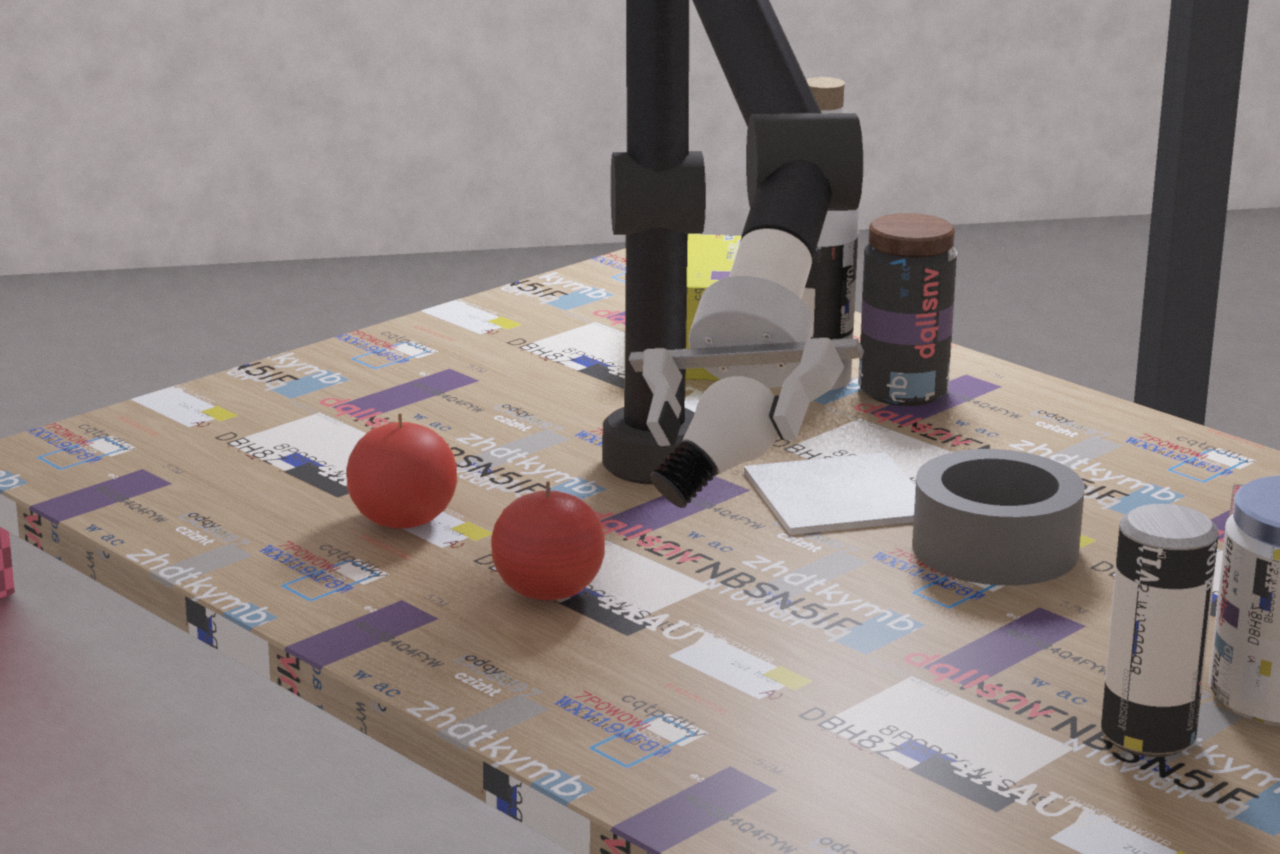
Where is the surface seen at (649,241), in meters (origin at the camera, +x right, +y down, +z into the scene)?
(0.006, -0.124, 1.672)

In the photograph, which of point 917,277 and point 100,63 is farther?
point 100,63

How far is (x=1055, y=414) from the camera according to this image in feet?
6.080

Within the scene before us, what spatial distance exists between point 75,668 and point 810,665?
1.614 metres

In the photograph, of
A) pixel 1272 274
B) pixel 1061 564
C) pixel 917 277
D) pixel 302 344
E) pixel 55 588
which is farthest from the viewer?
pixel 1272 274

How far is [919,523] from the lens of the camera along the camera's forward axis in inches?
63.57

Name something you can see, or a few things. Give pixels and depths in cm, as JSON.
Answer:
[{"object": "bulb", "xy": [718, 438], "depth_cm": 128.9}, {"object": "jar", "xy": [907, 309], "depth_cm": 183.0}]

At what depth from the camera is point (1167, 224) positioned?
3284mm

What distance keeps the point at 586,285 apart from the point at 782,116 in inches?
27.72

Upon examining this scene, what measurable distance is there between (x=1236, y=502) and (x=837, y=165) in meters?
0.294

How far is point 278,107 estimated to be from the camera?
13.635 feet

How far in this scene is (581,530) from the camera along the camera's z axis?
153.3 cm

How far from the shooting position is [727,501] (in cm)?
170.3

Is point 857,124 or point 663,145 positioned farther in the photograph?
point 663,145

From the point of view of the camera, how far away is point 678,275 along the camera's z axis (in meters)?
1.687

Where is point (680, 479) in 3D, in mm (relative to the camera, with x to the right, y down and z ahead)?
(21, 27, 1286)

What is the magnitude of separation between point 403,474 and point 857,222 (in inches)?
17.21

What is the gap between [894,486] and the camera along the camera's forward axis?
1.715 meters
